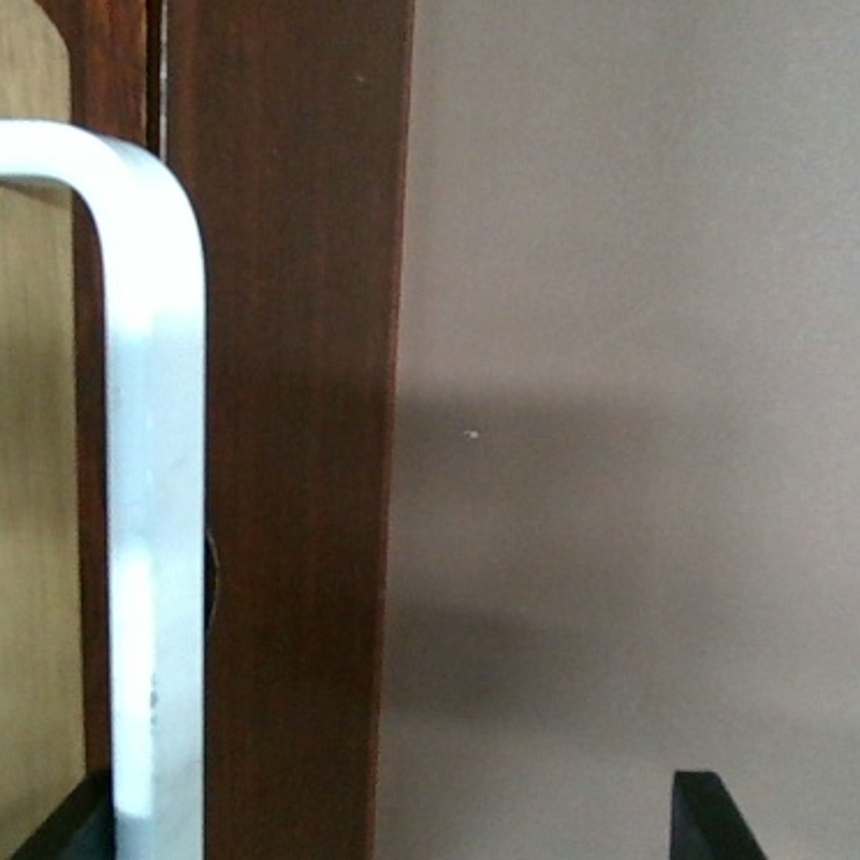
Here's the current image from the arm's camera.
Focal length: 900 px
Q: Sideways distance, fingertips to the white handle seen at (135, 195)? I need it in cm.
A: 3.2 centimeters to the left
